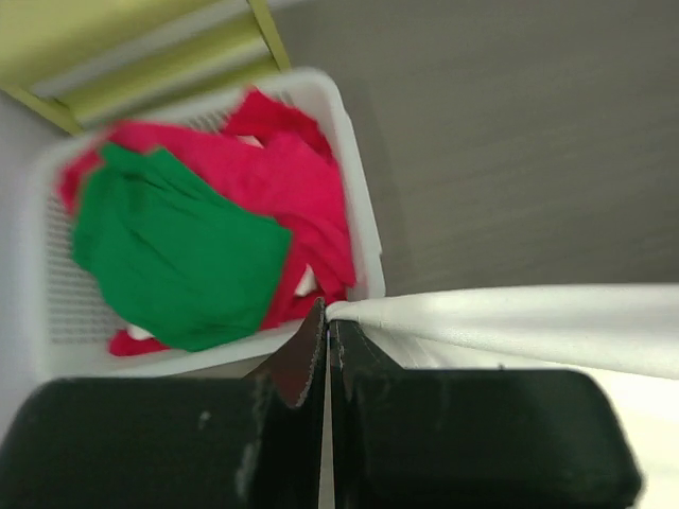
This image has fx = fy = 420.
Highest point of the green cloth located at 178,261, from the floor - 13.0 centimetres
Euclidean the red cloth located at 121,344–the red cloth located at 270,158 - 26.0 centimetres
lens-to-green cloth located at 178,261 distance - 40.3 centimetres
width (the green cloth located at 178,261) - 22.4 centimetres
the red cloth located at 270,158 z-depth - 41.0 centimetres
